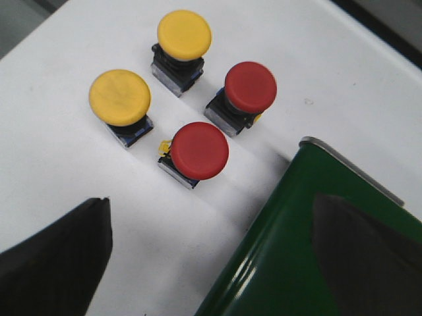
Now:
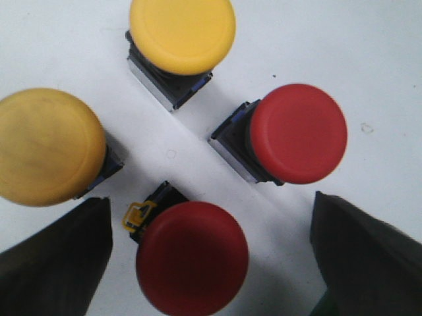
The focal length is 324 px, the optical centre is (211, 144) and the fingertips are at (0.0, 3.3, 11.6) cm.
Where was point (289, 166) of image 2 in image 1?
[246, 102]
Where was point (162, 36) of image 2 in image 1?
[174, 40]
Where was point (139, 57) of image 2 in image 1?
[160, 59]
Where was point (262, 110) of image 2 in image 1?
[229, 76]
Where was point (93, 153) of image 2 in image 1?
[146, 99]
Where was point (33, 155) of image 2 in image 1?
[117, 99]
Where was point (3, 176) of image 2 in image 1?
[103, 108]
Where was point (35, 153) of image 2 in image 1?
[118, 98]
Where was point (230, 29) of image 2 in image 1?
[208, 35]
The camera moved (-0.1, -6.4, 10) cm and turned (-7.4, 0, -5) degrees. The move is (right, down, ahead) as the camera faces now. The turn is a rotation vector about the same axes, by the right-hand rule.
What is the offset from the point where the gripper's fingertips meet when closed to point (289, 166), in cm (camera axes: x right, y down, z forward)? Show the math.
Match in image 1: (246, 102)
Lens distortion: small
Without the rotation = (246, 102) rotated by (7.4, 0, 5) degrees = (252, 62)
Disparity in y = 62 − 166 = -104 px
Pixels from centre = 62 − 144 = -82 px
Depth = (focal length × move down − pixels from centre × move ahead) / disparity = (324 × (-6.4) − (-82) × 10) / (-104) = (-2073.6 − (-820)) / (-104) = -1253.6 / (-104) = 12.1 cm
Right of the camera = (x − centre x) × depth / focal length = (289 − 211) × 12.1 / 324 = 2.9 cm
Down from the camera = (y − centre y) × depth / focal length = (166 − 144) × 12.1 / 324 = 0.8 cm
Offset = (right, down, depth) − fingertips = (2.9, 0.8, 12.1) − (0.0, 3.3, 11.6) = (2.9, -2.5, 0.5) cm
Between the fingers? no
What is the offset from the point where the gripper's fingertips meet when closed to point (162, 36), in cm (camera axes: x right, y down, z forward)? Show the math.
Match in image 1: (174, 40)
Lens distortion: small
Without the rotation = (174, 40) rotated by (7.4, 0, 5) degrees = (184, -11)
Disparity in y = -11 − 36 = -47 px
Pixels from centre = -11 − 144 = -155 px
Depth = (focal length × move down − pixels from centre × move ahead) / disparity = (324 × (-6.4) − (-155) × 10) / (-47) = (-2073.6 − (-1550)) / (-47) = -523.6 / (-47) = 11.1 cm
Right of the camera = (x − centre x) × depth / focal length = (162 − 211) × 11.1 / 324 = -1.7 cm
Down from the camera = (y − centre y) × depth / focal length = (36 − 144) × 11.1 / 324 = -3.7 cm
Offset = (right, down, depth) − fingertips = (-1.7, -3.7, 11.1) − (0.0, 3.3, 11.6) = (-1.7, -7.0, -0.5) cm
Between the fingers? no
